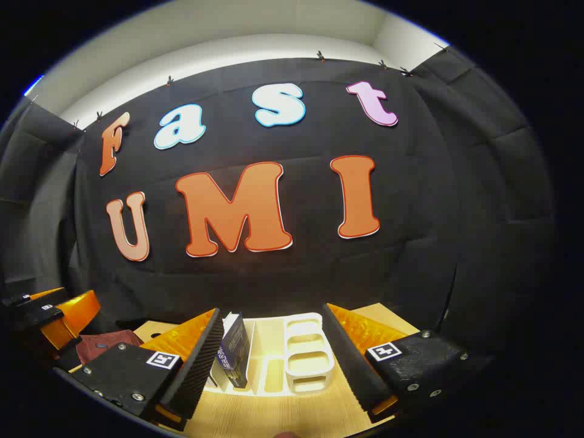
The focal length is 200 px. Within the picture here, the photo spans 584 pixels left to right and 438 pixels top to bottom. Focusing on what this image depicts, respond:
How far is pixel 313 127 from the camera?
59.7cm

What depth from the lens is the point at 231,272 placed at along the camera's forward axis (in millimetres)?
612

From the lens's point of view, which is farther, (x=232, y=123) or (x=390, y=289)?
(x=390, y=289)

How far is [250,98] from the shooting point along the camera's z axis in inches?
23.67

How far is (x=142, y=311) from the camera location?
24.34 inches

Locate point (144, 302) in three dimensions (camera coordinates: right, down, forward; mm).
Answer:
(-638, 426, 613)

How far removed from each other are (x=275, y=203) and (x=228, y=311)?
499mm

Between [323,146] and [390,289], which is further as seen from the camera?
[390,289]

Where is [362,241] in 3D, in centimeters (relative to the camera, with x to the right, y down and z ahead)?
(24.0, 8.4, 62.8)

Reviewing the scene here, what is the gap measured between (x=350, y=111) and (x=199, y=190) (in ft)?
2.052

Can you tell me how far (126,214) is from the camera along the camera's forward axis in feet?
1.872

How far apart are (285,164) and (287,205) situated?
14.4cm

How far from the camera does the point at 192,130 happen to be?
0.598 metres

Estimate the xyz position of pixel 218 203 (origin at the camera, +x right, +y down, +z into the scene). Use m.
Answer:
(-0.226, -0.055, 0.573)

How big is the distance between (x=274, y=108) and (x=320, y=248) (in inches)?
22.46

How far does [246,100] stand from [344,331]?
2.598ft

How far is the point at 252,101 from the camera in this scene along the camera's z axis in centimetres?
60.0

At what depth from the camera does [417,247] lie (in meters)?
0.660

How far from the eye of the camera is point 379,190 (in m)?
0.612

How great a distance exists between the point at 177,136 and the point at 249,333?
80.8 cm
